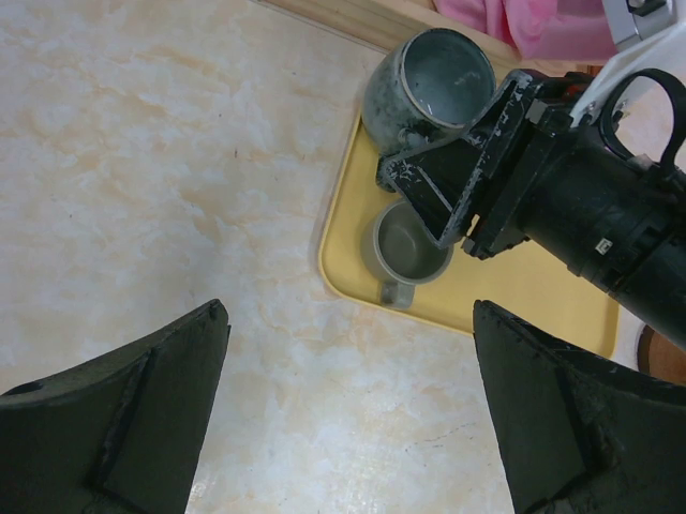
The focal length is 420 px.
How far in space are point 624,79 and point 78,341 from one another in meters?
0.35

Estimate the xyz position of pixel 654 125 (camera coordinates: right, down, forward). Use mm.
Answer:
(359, -155, 486)

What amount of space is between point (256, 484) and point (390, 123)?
284 millimetres

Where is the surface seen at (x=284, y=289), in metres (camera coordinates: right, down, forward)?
(-0.051, 0.026, 0.335)

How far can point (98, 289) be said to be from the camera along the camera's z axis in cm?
29.7

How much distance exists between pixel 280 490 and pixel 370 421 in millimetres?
85

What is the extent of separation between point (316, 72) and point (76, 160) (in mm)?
207

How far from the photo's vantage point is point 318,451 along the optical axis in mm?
325

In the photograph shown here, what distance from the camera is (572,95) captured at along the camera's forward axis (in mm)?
190

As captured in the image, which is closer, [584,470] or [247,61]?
[584,470]

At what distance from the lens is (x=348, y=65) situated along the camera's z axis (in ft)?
1.25

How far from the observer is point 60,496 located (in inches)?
2.79

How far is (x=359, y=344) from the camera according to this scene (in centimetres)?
34.6

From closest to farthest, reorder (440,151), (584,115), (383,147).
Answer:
1. (584,115)
2. (440,151)
3. (383,147)

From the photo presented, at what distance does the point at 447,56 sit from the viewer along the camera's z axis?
32.0 cm

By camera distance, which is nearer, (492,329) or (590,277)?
(492,329)

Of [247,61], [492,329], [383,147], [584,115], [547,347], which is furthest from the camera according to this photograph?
[247,61]

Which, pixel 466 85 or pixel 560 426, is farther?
pixel 466 85

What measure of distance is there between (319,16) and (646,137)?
394 millimetres

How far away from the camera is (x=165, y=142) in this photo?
0.33 metres

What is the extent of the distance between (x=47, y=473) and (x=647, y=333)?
50.9 cm

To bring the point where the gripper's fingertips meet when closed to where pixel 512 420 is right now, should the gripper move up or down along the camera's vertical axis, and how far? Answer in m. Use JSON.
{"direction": "down", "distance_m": 0.024}

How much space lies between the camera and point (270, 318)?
329 mm

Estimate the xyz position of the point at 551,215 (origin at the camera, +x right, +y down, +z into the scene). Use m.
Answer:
(0.098, -0.020, 0.201)

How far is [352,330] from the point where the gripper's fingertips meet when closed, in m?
0.20

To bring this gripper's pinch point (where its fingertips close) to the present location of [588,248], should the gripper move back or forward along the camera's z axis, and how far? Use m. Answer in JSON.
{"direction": "forward", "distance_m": 0.043}

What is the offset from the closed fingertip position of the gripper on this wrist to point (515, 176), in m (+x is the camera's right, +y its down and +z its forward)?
(0.079, -0.058, 0.052)
